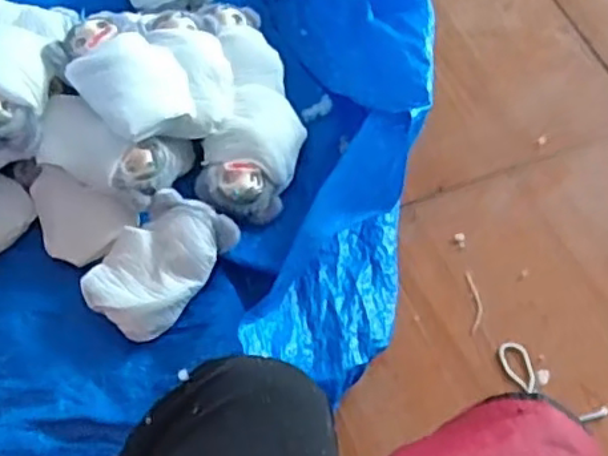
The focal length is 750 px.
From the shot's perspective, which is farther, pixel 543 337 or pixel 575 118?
pixel 575 118

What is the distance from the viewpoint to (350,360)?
2.643 feet

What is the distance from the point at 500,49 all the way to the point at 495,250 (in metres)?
0.324

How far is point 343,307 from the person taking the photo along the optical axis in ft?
2.781

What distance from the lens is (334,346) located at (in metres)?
0.816

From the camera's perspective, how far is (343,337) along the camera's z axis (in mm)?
823

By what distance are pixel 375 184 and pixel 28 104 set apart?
16.34 inches

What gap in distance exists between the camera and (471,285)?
930 mm

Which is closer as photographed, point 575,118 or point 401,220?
point 401,220

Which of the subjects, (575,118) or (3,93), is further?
(575,118)

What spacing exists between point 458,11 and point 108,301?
67.6 cm

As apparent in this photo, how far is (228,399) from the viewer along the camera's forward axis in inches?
20.33

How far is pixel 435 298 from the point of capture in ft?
3.018

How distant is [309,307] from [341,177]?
176 millimetres

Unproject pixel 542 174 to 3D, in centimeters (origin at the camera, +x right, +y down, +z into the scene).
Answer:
(31.9, -6.9, 103.1)

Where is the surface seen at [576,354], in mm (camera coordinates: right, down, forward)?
(320, 150, 887)

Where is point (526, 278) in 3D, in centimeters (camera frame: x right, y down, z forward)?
(27.3, 6.4, 93.4)

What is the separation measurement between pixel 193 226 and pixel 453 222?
0.334m

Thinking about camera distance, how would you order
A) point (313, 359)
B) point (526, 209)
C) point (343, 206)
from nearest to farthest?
point (313, 359), point (343, 206), point (526, 209)

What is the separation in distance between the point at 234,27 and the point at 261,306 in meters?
0.429

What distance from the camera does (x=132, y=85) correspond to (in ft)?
2.913

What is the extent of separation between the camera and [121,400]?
836 millimetres

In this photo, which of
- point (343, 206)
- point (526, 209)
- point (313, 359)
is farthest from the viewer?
point (526, 209)
